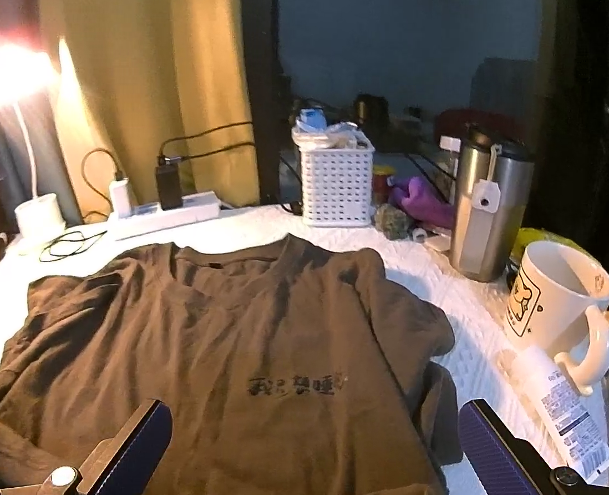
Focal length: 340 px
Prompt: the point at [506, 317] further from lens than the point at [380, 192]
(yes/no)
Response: No

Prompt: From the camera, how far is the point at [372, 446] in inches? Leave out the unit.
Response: 7.0

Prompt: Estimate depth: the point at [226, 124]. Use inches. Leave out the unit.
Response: 19.2

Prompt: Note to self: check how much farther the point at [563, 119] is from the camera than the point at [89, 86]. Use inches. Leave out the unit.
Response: 11.2

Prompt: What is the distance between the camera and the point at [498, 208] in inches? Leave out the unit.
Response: 11.8

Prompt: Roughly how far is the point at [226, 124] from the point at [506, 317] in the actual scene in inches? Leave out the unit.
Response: 17.7

